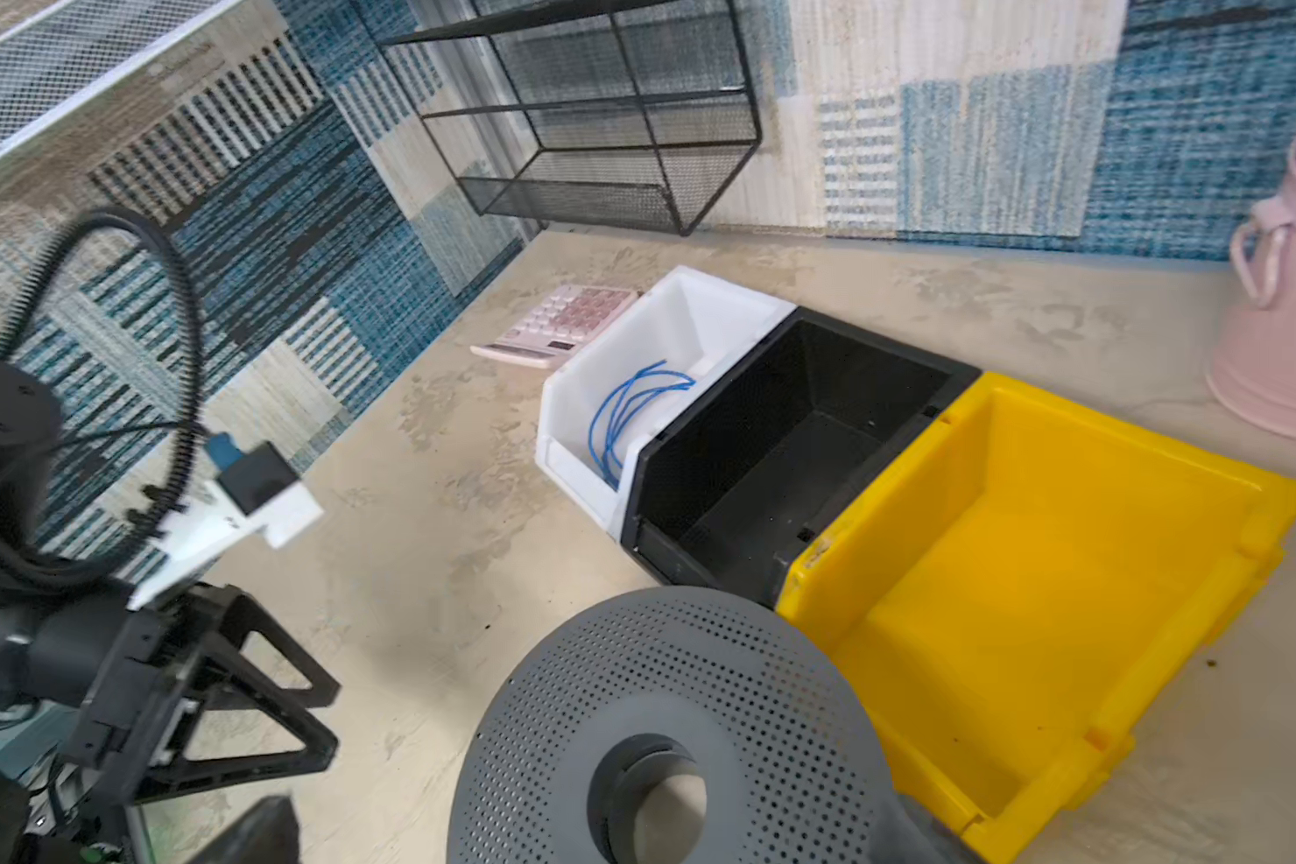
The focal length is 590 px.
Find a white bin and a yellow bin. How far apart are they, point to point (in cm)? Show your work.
White bin: pixel (698, 319), depth ≈ 46.4 cm
Yellow bin: pixel (1019, 582), depth ≈ 30.8 cm
Offset across the image ≈ 22.1 cm
Depth offset = 46.4 - 30.8 = 15.6 cm
Total distance = √(offset across the image² + depth offset²) = √(22.1² + 15.6²) = 27.1 cm
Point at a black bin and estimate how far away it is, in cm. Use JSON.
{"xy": [750, 473], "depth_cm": 41.7}
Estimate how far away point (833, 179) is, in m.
0.53
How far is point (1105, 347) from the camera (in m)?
0.37
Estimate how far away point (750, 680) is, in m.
0.27
